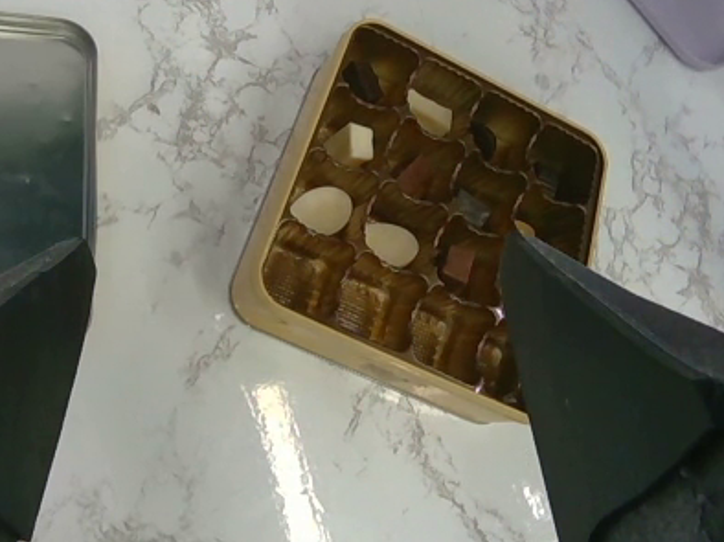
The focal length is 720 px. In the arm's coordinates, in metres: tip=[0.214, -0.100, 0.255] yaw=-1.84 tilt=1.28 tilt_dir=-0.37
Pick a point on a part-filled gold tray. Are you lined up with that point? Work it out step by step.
Part-filled gold tray: pixel (250, 296)
Going straight down, the gripper lands at: (148, 375)
Gap right in the image ≈ 0.043 m
Gap up in the image ≈ 0.036 m
Image right, in the arm's axes = (cos(yaw), sin(yaw)) = (cos(-1.84), sin(-1.84)) = (-0.266, -0.964)
Image up, in the arm's axes = (-sin(yaw), cos(yaw)) = (0.964, -0.266)
Move = gap right × image right + gap up × image up = 0.043 × (-0.266, -0.964) + 0.036 × (0.964, -0.266) = (0.023, -0.051) m
New position = tip + move = (0.214, -0.100) + (0.023, -0.051) = (0.237, -0.151) m
Distance to move = √(0.023² + (-0.051)²) = 0.056 m
Lined up (within 0.02 m)? 0.056 ≥ 0.02, so no
